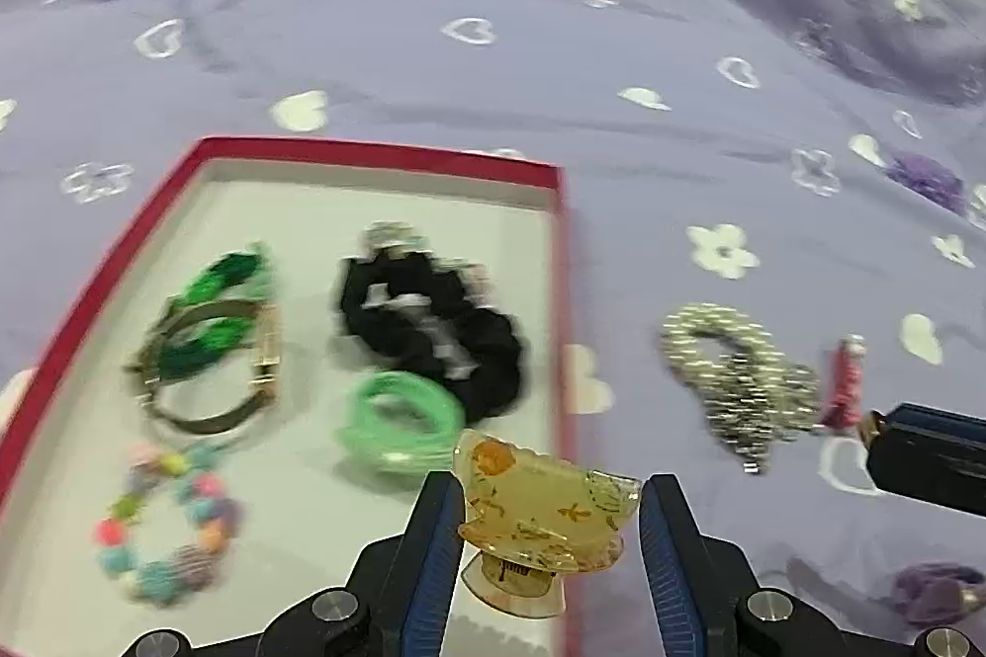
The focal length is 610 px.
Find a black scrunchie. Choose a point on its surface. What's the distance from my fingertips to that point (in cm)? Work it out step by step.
Where the fingertips would meet: at (549, 494), depth ≈ 13.1 cm
Black scrunchie: at (482, 331), depth ≈ 24.6 cm
Ahead = object depth − fingertip depth = 24.6 − 13.1 = 11.5 cm
Right of the fingertips ≈ -2.7 cm
Down from the fingertips ≈ -3.6 cm
Straight-line distance = √(ahead² + right² + down²) = √(11.5² + (-2.7)² + (-3.6)²) = 12.3 cm
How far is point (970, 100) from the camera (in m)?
0.585
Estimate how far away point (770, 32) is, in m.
0.539
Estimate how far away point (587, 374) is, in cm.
26.3
